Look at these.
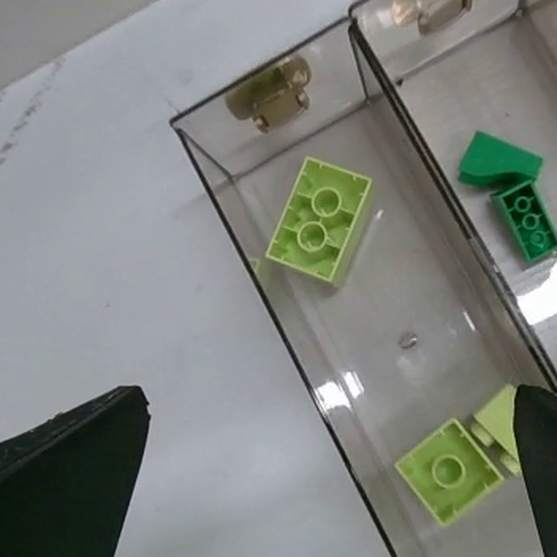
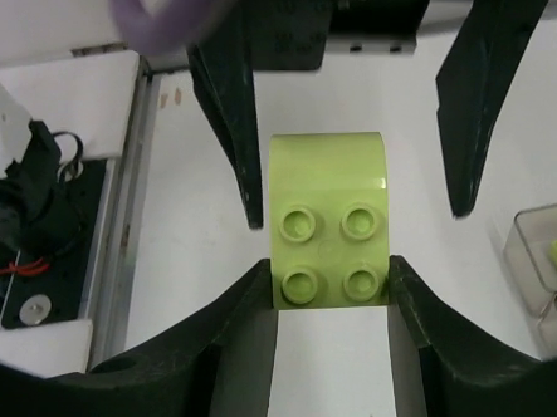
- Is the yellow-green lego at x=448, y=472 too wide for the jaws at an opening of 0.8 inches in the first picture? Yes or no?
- Yes.
